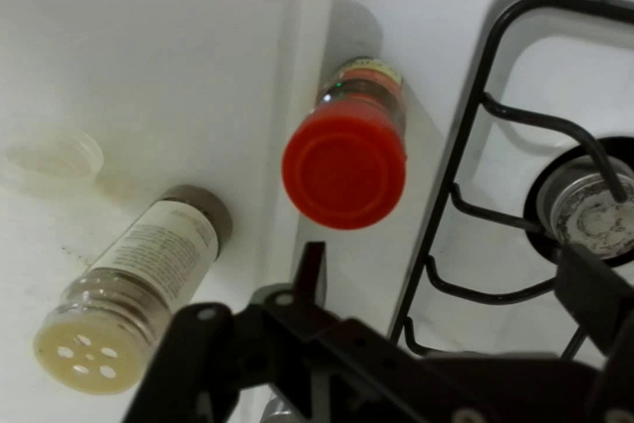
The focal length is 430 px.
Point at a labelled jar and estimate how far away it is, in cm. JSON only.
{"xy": [156, 259], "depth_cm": 18.4}
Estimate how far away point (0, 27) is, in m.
0.210
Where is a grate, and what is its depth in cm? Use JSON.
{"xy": [493, 297], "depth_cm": 27.9}
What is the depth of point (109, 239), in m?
0.265
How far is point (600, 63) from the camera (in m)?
0.244
